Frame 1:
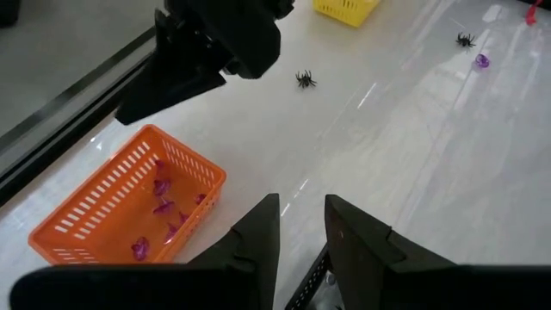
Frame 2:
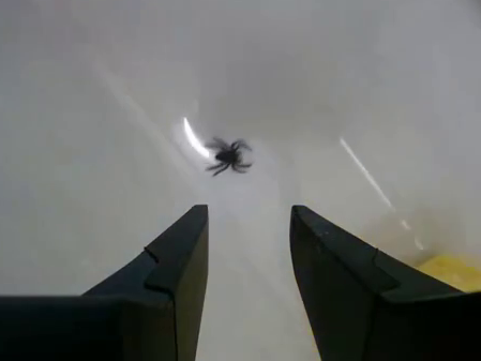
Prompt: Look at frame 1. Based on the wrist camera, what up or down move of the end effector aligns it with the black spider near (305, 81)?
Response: 0.8 in up

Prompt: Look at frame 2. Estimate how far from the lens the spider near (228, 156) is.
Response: 9.9 in

